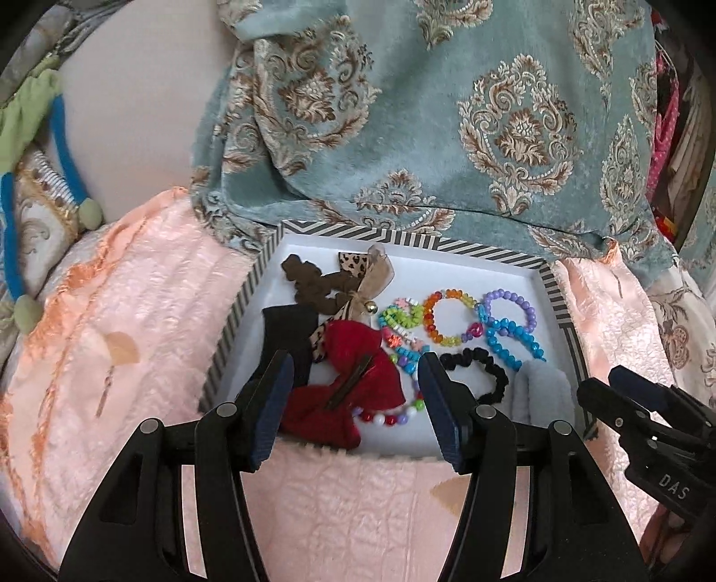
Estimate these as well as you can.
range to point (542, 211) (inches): 13.6
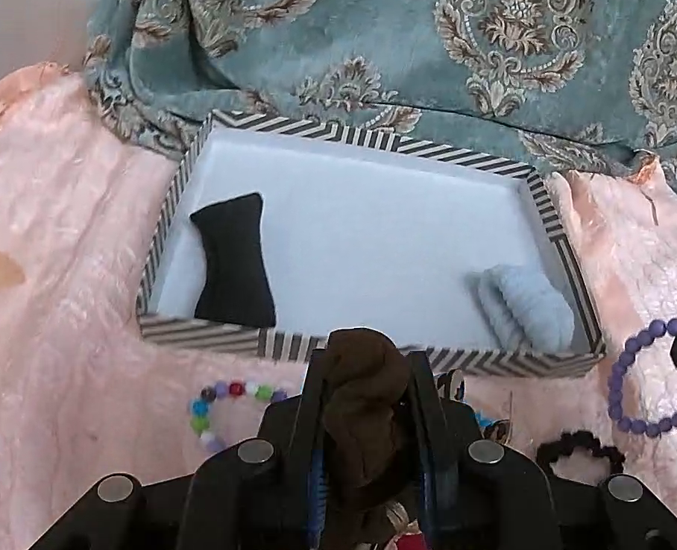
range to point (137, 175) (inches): 14.5
